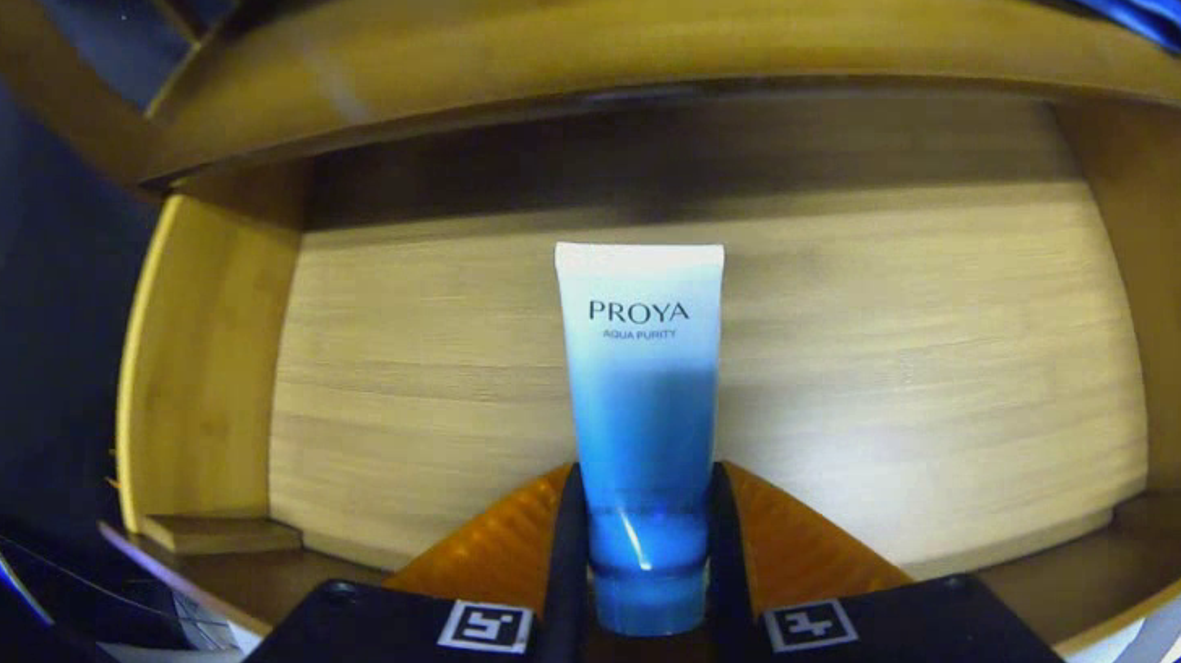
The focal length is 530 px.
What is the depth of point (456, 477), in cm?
22.1
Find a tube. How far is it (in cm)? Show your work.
Location: (638, 404)
Edge pixels: (577, 439), (715, 442)
Size in the image = sqrt((715 - 577)**2 + (442 - 439)**2) = 138 px
Real size ~ 3.5 cm
Depth = focal length * real size / size in the image = 530 * 3.5 / 138 = 13.4 cm
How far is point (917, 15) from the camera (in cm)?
15.0
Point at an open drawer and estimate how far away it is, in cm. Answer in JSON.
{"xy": [933, 339], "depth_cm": 22.0}
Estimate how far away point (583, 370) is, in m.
0.13
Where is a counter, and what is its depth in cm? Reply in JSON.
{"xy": [609, 7], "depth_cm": 16.9}
